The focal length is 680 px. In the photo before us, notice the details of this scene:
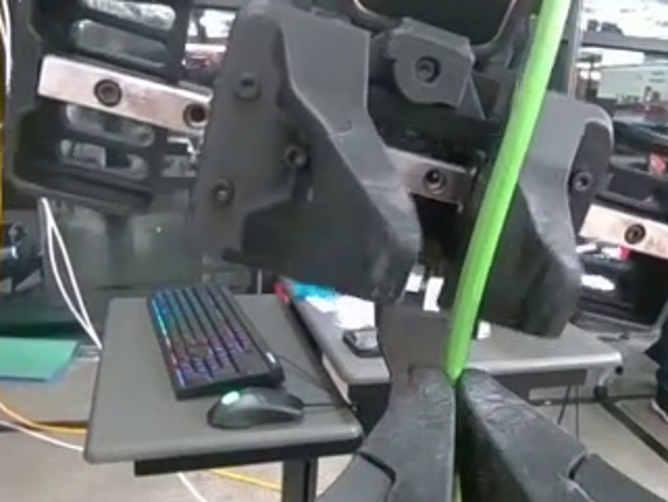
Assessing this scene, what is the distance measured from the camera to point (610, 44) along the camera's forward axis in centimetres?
351.3

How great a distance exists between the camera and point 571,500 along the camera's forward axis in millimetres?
61

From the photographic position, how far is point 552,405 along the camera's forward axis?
117.55 inches

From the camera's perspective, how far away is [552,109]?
159mm

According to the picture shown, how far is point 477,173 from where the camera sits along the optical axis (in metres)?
0.17

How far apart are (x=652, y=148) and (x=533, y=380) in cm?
86.0

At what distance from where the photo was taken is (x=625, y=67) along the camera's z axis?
355.3 centimetres

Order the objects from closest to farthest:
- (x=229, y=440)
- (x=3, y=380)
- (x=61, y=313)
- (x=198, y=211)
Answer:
1. (x=198, y=211)
2. (x=229, y=440)
3. (x=3, y=380)
4. (x=61, y=313)

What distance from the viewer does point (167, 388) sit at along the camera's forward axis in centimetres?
101.7

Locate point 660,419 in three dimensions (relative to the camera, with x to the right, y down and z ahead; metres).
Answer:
(1.459, 0.751, 2.851)

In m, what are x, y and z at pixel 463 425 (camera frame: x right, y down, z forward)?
(0.017, 0.023, 0.085)

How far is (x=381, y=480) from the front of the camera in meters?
0.07

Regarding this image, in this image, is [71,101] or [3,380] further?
[3,380]

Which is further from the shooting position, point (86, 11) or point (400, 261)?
point (86, 11)

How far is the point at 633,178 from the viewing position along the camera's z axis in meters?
0.19

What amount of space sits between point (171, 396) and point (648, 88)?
11.294 feet

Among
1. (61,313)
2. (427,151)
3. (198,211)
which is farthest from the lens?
(61,313)

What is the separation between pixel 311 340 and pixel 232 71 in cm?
104.8

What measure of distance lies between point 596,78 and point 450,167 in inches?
148.54

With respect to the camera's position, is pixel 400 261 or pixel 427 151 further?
pixel 427 151

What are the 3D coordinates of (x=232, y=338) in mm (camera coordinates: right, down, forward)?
(-167, 147, 1147)

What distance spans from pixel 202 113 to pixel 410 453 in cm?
11.7

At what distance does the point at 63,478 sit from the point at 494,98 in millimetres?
2508
